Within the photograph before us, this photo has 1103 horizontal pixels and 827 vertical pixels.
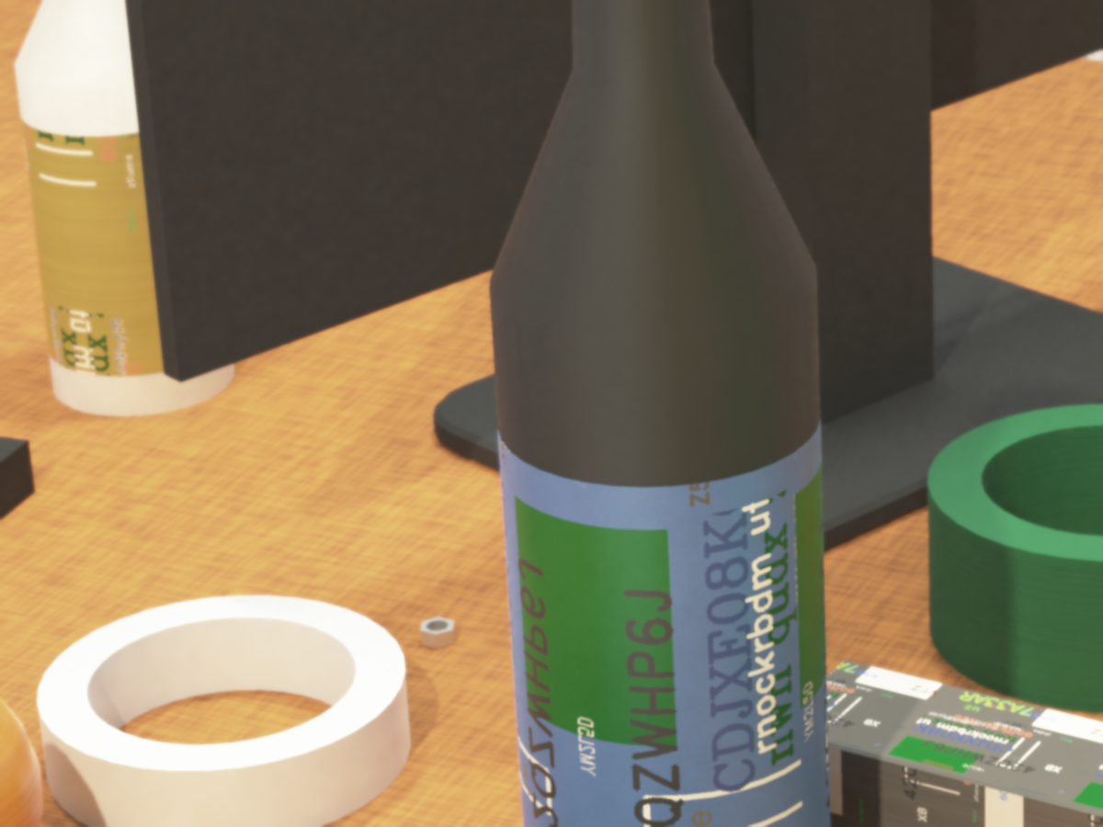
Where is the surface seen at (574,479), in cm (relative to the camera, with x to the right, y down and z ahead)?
(0.5, 1.5, 81.7)

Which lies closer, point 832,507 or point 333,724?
point 333,724

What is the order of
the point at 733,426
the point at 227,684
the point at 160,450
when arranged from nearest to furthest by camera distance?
the point at 733,426
the point at 227,684
the point at 160,450

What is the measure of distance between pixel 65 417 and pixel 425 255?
213mm

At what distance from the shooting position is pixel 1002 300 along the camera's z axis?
1.27 m

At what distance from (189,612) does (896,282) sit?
10.90 inches

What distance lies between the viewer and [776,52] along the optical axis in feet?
3.72

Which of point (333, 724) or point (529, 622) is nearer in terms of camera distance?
point (529, 622)

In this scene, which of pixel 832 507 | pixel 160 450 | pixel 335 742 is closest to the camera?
pixel 335 742

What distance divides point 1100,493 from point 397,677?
230 mm

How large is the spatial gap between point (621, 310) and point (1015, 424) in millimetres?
307

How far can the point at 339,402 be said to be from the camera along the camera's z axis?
124.0 cm

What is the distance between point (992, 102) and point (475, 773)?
1.897ft

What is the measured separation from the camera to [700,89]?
0.80 meters

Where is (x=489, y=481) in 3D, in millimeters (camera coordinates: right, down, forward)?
(-20, 22, 1175)

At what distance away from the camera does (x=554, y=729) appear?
85.0 centimetres

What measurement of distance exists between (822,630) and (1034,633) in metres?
0.17

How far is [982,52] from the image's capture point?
3.995 ft

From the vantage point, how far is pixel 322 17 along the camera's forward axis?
102.7cm

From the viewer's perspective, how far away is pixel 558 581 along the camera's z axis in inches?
32.73

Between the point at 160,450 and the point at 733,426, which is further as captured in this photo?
the point at 160,450

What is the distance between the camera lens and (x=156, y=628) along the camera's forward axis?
1.04 meters

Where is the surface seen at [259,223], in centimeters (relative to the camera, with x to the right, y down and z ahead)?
(-8.4, -5.5, 103.3)
